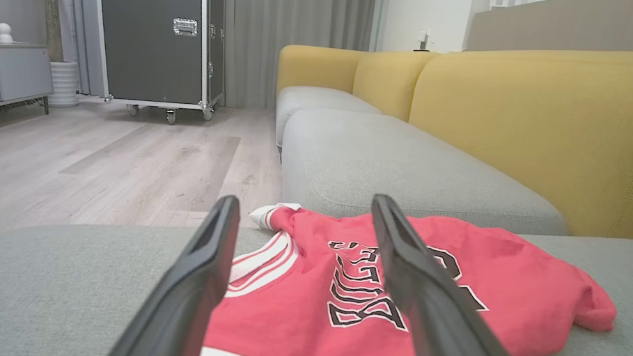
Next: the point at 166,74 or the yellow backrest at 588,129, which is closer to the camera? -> yellow backrest at 588,129
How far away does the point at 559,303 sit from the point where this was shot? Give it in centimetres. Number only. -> 28.2
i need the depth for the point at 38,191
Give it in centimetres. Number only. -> 124.2
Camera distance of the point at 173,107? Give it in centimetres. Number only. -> 241.4
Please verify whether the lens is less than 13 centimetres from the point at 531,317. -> No
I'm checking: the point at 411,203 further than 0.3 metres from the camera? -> Yes
